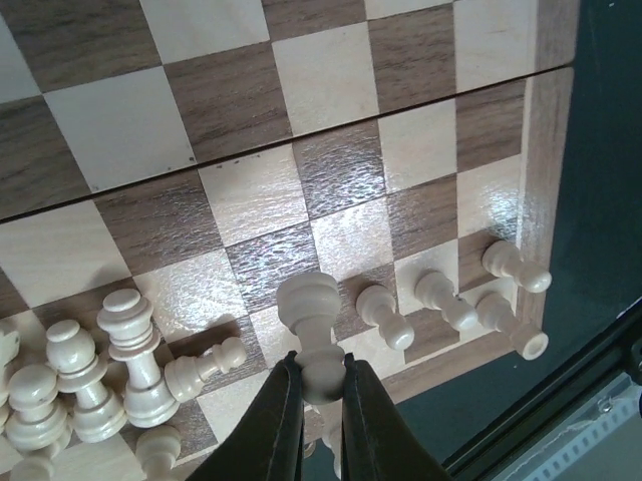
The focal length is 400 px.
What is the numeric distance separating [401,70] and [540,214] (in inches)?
3.88

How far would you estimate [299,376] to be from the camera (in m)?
0.08

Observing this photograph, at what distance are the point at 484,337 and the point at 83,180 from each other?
0.616ft

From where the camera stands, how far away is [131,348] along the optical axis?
0.12m

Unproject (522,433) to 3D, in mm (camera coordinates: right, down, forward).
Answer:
(154, 148, 302)

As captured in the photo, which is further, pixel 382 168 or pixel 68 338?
pixel 382 168

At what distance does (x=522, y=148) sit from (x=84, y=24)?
0.15m

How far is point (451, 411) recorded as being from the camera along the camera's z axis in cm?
26.0

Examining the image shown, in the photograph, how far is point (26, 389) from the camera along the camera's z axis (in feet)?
0.38

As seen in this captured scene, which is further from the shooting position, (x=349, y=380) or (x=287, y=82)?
(x=287, y=82)

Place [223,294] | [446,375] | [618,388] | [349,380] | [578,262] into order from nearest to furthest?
[349,380]
[223,294]
[446,375]
[578,262]
[618,388]

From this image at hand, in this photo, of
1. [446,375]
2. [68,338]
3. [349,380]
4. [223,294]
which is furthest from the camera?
[446,375]

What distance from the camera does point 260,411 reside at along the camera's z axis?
65 millimetres

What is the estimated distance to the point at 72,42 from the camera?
97 millimetres

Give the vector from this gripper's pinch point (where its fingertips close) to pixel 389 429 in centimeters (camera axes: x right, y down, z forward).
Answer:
(0.9, -0.5, -3.7)

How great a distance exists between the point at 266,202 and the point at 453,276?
9.3cm

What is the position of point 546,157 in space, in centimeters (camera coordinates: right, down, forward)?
(9.4, -3.6, 16.5)

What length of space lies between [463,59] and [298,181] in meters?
0.07

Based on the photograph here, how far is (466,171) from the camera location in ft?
0.51

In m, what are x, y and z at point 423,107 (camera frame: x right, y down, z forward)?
(0.035, -0.047, 0.136)

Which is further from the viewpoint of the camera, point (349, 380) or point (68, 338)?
point (68, 338)

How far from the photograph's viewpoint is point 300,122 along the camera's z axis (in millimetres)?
124

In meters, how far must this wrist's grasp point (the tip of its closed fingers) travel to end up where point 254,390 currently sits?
0.08

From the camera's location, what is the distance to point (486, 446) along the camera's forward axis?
29.2 centimetres

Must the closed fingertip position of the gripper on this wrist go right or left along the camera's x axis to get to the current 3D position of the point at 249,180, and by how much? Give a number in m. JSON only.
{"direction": "left", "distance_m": 0.024}

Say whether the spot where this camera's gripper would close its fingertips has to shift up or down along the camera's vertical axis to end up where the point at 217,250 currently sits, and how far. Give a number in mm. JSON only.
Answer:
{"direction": "up", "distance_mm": 31}

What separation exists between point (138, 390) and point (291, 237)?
0.07 m
